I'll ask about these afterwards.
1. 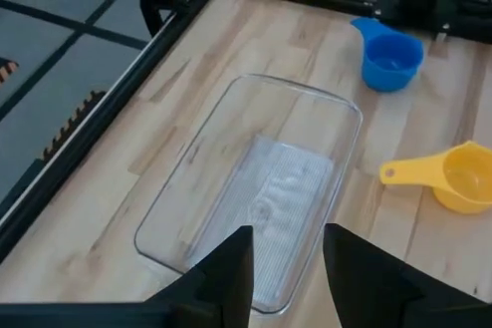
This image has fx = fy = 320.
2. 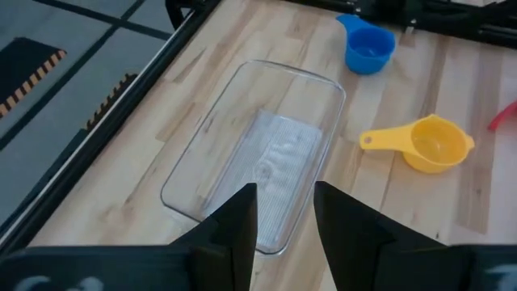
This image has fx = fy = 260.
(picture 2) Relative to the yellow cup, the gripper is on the left.
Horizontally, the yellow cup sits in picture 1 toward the right.
